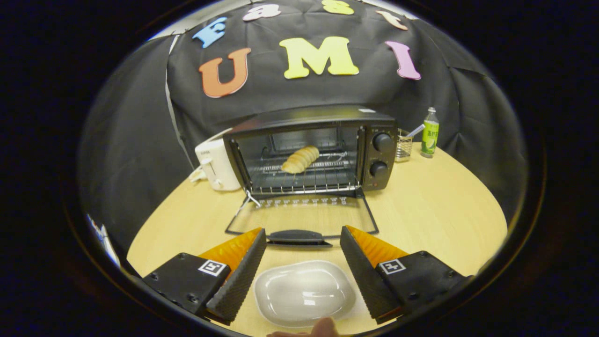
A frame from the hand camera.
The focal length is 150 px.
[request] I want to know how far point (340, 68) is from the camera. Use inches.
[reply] 19.9 inches.
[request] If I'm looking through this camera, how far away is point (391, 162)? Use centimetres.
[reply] 25.4 centimetres.
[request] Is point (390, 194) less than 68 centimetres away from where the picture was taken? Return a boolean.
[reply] True
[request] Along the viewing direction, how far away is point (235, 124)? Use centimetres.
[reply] 63.2 centimetres.
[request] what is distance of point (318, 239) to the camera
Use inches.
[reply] 7.0 inches.
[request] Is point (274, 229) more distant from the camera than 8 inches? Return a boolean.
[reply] True
